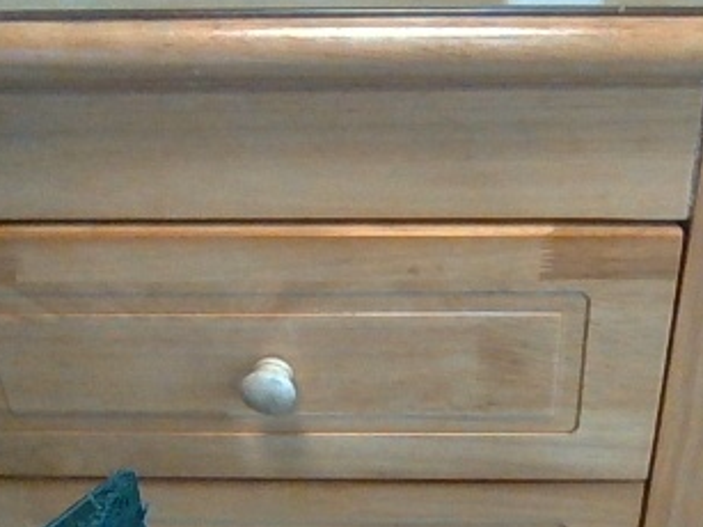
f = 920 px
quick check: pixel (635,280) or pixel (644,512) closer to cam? pixel (635,280)
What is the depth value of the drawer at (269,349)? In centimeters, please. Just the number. 44.1
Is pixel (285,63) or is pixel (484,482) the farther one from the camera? pixel (484,482)
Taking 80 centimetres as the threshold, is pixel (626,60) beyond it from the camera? Nope
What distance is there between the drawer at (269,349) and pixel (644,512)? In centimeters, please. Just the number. 22.7
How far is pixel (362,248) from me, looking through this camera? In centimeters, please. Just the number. 40.8
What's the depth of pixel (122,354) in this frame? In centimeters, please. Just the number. 45.1
